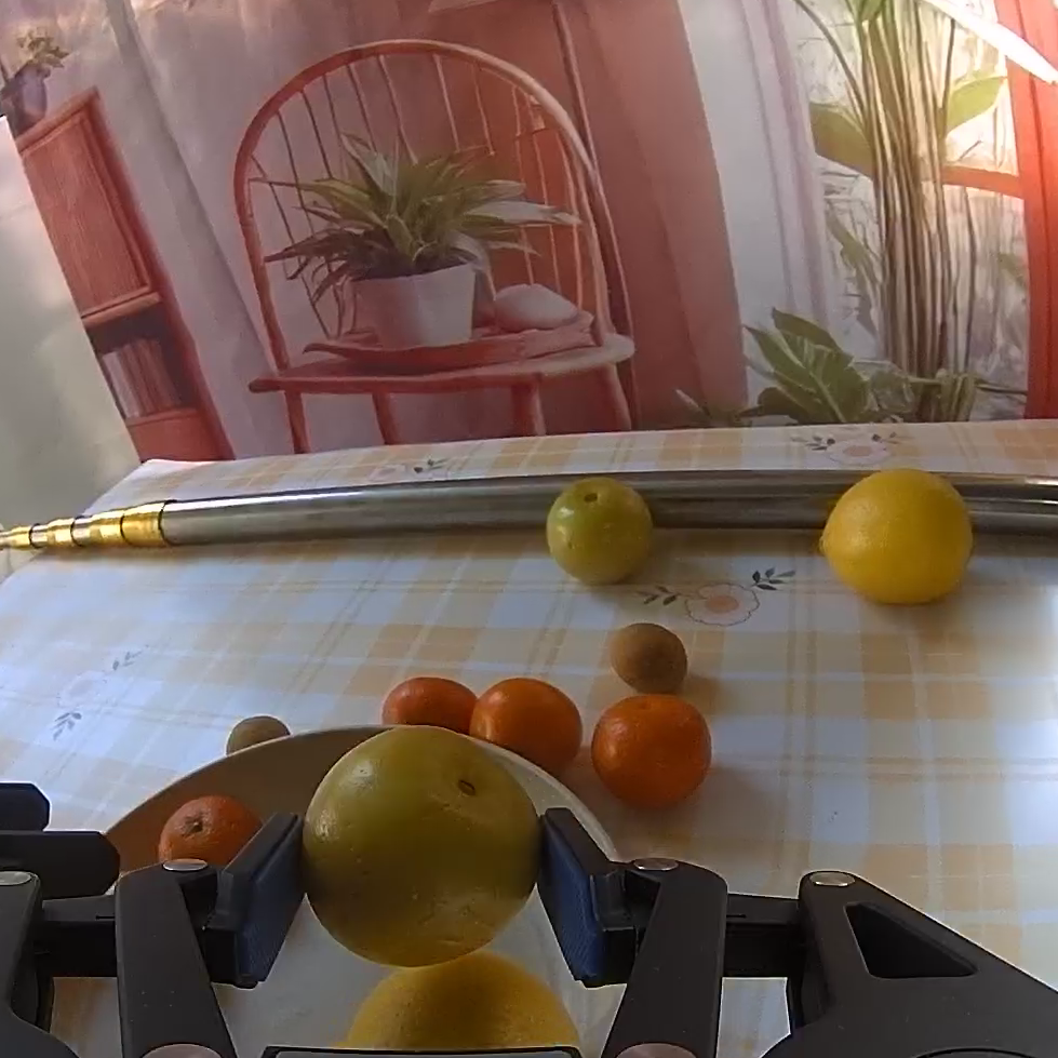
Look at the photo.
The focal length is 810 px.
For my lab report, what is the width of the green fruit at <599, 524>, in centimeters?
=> 4.6cm wide.
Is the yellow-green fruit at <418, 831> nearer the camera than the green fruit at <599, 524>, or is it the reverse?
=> Pretty sure it's the yellow-green fruit.
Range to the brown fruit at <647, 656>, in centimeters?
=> 28.5cm.
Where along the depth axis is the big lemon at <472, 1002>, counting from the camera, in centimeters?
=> The big lemon at <472, 1002> sits about 14.5cm away.
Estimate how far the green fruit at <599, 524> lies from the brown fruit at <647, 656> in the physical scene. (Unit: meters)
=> Around 0.077m.
